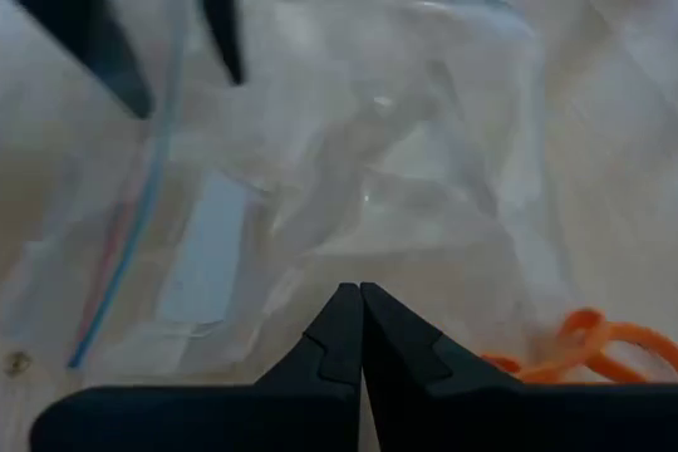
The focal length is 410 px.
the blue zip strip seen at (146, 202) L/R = Left
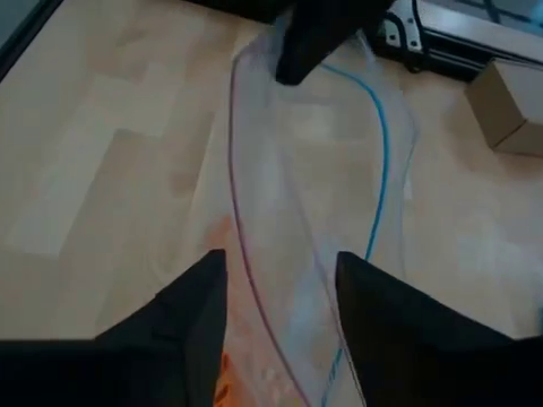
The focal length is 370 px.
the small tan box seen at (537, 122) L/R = Right
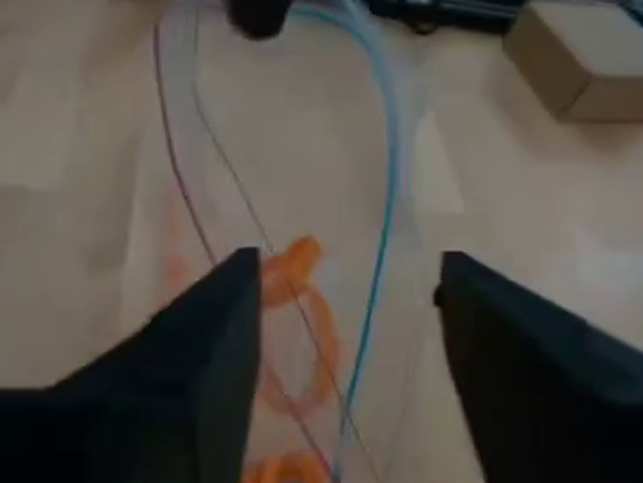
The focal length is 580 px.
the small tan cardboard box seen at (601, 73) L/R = Right
